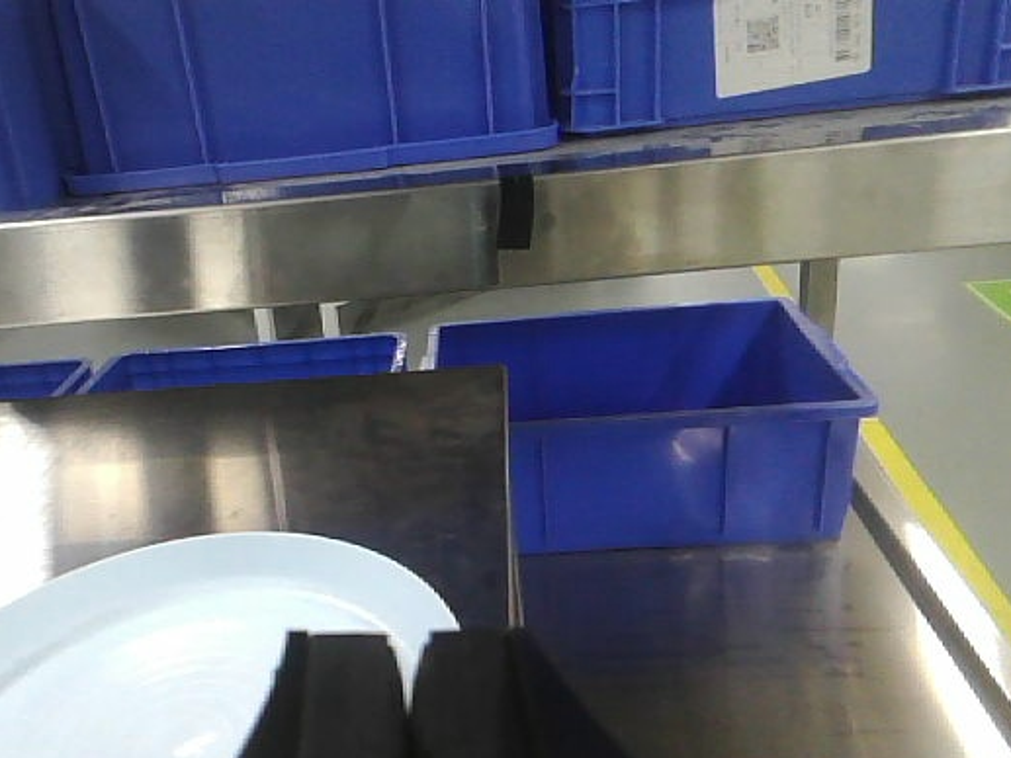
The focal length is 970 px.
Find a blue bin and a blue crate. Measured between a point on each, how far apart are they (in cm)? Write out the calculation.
Blue bin: pixel (196, 92), depth ≈ 62.4 cm
Blue crate: pixel (673, 424), depth ≈ 103.8 cm
Offset in the image plane ≈ 46.7 cm
Depth offset = 103.8 - 62.4 = 41.4 cm
Total distance = √(offset in the image plane² + depth offset²) = √(46.7² + 41.4²) = 62.4 cm
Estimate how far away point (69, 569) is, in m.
0.408
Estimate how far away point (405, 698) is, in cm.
10.2
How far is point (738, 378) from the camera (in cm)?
127.9
